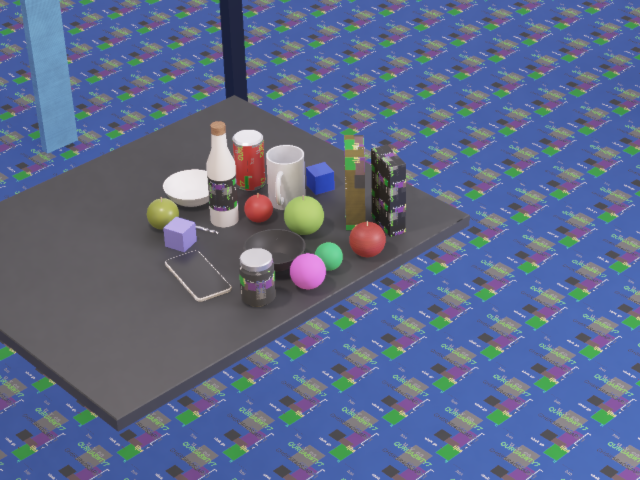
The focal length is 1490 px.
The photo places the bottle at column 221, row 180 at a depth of 3.1m.
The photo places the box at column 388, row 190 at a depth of 3.0m.
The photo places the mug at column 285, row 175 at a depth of 3.1m.
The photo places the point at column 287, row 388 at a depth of 4.0m.
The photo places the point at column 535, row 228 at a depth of 4.6m.
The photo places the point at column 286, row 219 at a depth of 3.1m.
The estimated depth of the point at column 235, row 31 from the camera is 4.4m.
